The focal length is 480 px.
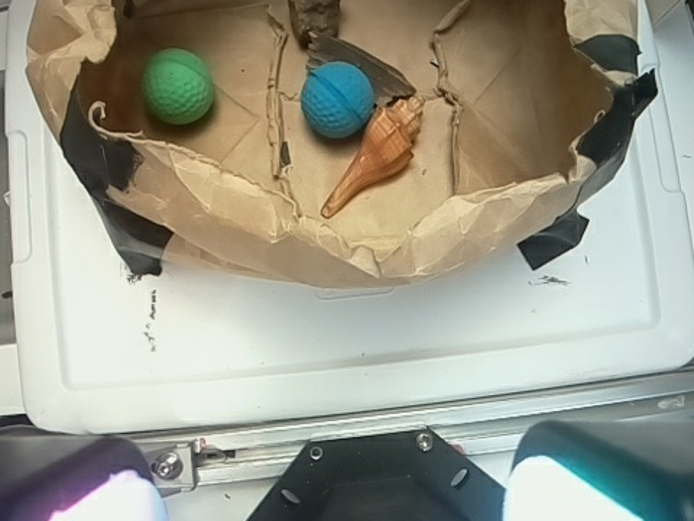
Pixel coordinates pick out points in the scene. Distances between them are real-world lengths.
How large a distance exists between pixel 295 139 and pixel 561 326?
0.19 m

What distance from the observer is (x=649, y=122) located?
0.30m

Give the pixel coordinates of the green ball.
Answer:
(178, 86)

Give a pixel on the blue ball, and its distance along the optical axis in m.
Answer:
(339, 102), 0.259 m

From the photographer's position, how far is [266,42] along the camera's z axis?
299 millimetres

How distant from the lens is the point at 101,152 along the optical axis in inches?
6.65

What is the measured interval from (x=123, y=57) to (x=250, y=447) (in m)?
0.25

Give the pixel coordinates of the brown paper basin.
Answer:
(242,226)

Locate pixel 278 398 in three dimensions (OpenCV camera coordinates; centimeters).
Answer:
(-4.0, 8.0, 27.1)

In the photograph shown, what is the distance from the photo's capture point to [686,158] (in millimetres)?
302

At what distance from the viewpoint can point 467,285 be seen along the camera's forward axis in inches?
11.20

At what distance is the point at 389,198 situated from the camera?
0.29 meters

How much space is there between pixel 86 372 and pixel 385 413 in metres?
0.18

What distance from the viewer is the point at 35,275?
10.87 inches

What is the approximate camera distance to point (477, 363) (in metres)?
0.28

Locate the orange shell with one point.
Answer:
[378, 157]

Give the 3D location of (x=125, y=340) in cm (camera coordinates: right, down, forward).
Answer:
(-13.2, 4.7, 27.3)

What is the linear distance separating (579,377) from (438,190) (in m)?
0.14
